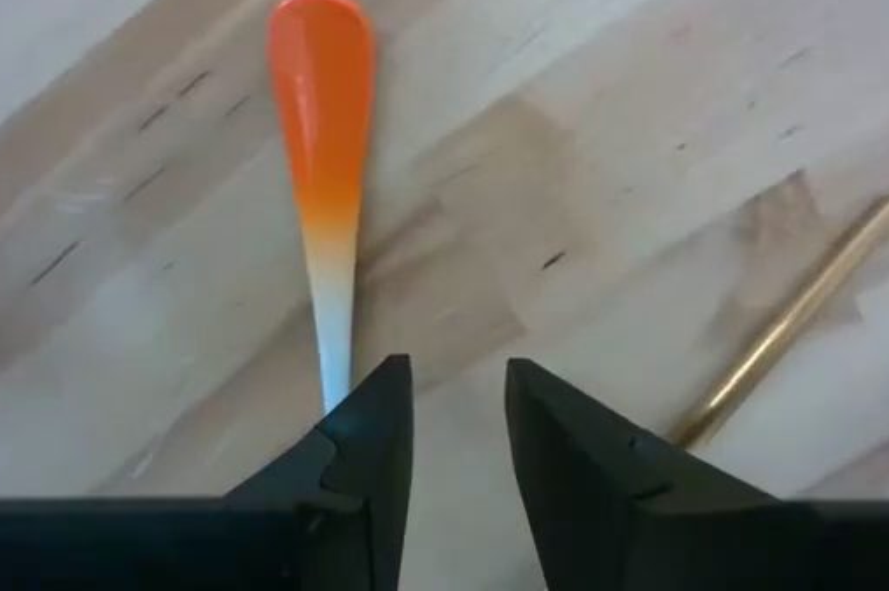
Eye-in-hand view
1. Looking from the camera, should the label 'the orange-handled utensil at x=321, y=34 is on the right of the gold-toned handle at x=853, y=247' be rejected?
yes
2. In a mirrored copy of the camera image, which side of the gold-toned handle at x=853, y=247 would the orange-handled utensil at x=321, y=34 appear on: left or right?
right
